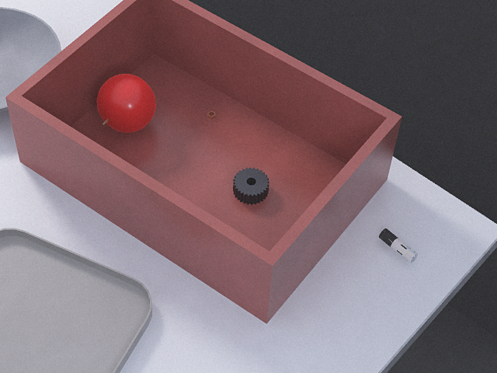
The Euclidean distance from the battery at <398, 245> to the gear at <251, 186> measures 19 centimeters.
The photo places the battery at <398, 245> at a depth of 121 centimeters.
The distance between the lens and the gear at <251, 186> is 125 centimeters.
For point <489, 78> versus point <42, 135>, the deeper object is point <489, 78>.
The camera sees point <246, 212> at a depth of 125 centimeters.
